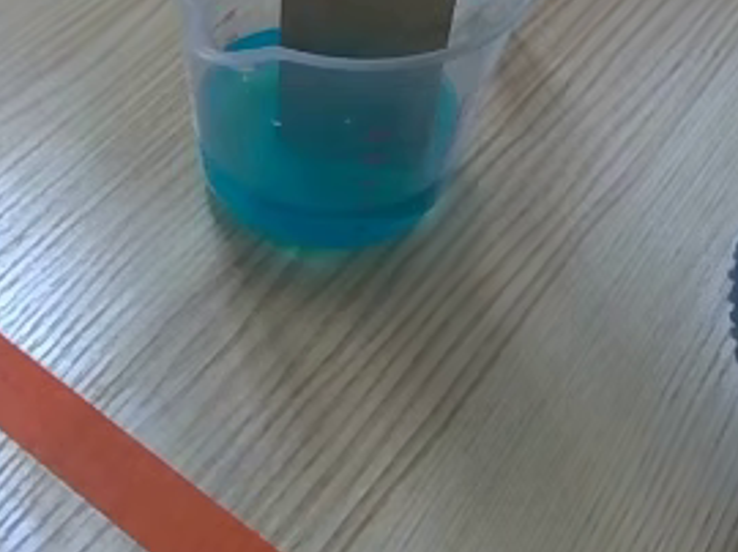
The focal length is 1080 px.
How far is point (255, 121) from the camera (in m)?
0.277
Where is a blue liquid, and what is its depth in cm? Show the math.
Pixel: (329, 165)
Endpoints: (204, 152), (447, 161)
Span in pixels = √((447 - 204)² + (161 - 152)²) = 243 px
Physical span ≈ 6.7 cm
Depth = focal length × physical span / span in pixels = 1080 × 6.7 / 243 = 29.8 cm
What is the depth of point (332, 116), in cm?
26.6
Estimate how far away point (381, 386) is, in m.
0.284
